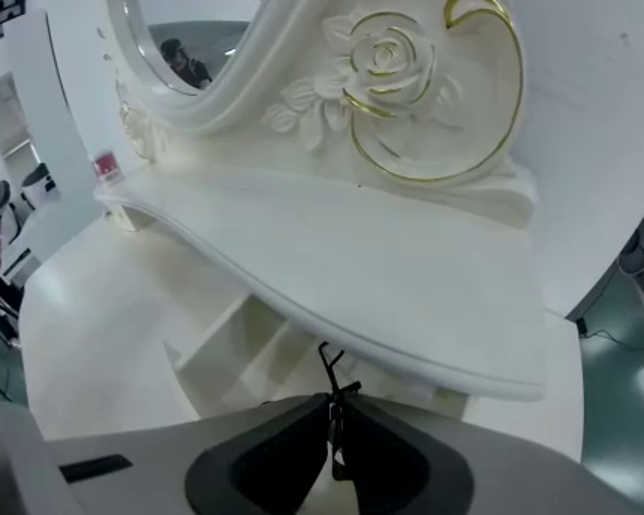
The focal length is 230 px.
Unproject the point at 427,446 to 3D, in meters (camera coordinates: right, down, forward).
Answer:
(0.033, 0.061, 0.053)

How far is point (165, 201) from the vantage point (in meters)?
0.235

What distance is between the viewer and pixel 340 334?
9.4cm

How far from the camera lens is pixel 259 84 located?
0.178 m

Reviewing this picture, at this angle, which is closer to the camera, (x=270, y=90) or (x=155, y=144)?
(x=270, y=90)

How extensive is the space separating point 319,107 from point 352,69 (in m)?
0.046

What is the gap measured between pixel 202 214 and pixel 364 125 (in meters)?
0.153

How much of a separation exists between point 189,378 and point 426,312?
0.417 feet

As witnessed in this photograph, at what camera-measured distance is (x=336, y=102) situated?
162mm

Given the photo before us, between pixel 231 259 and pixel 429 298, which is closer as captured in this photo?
pixel 429 298

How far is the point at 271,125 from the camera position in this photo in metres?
0.211

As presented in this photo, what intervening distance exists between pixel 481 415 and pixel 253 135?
0.342m

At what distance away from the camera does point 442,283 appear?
10.7cm

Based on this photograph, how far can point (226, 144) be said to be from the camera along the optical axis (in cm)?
26.3

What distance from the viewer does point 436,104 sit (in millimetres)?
121

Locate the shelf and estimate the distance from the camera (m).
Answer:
(354, 268), 0.121 m

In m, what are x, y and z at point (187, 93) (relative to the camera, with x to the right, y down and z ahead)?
(-0.186, -0.228, 0.257)

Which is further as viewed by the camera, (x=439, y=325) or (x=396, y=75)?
(x=396, y=75)
